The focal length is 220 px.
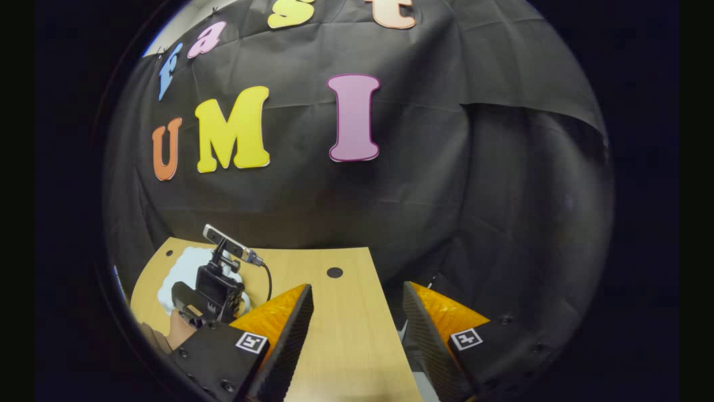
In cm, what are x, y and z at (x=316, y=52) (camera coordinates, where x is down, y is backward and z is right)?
(-57.9, -58.4, -13.4)

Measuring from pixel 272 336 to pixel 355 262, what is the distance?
2.455ft

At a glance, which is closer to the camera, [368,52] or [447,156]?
[368,52]

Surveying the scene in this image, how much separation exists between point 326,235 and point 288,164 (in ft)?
1.103

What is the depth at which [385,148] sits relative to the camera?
749mm

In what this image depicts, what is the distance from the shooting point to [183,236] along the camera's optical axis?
77.6 cm

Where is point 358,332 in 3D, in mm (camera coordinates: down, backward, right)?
(397, -492, 4)

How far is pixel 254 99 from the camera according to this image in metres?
0.618

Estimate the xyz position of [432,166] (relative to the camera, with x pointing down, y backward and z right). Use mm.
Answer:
(-154, -798, 287)

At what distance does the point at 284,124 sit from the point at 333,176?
0.865ft

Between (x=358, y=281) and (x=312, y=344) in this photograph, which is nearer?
(x=312, y=344)

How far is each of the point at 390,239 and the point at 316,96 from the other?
2.203 ft

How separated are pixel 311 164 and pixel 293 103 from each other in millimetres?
245

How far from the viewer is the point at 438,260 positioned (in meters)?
0.976

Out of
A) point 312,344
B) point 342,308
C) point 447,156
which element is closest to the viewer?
point 312,344

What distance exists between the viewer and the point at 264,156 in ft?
2.286

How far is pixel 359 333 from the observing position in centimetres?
48.9

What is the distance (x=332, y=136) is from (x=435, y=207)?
0.510 metres

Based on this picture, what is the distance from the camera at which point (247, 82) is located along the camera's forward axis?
0.590m

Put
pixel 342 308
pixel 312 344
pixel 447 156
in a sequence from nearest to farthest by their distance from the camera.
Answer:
pixel 312 344 → pixel 342 308 → pixel 447 156

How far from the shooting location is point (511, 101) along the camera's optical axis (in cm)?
52.4

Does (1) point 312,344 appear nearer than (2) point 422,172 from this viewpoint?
Yes

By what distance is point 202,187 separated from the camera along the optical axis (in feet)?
2.325
